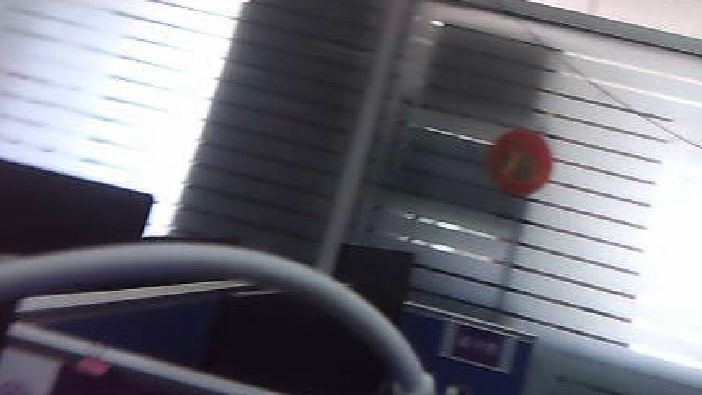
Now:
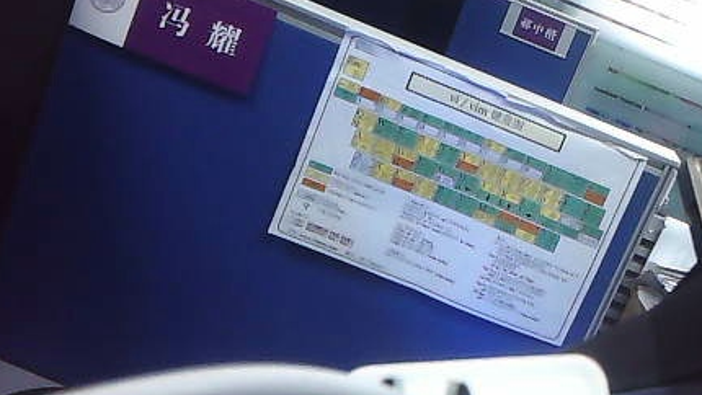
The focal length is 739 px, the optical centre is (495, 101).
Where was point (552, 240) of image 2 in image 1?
out of view
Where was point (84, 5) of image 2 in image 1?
out of view
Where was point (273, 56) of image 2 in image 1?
out of view
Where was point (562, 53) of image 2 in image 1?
[505, 368]
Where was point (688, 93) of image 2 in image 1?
[640, 392]
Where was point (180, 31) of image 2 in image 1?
out of view
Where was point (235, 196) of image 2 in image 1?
out of view
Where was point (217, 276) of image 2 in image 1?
out of view
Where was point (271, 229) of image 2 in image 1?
out of view
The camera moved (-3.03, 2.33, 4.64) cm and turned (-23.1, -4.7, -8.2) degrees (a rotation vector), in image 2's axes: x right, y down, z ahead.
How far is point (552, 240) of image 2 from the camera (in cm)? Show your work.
Same point in image 1: out of view, so can't triangulate
Depth by eye ≈ 67.0 cm
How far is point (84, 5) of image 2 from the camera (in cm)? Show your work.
Same point in image 1: out of view, so can't triangulate
Depth by eye ≈ 65.7 cm
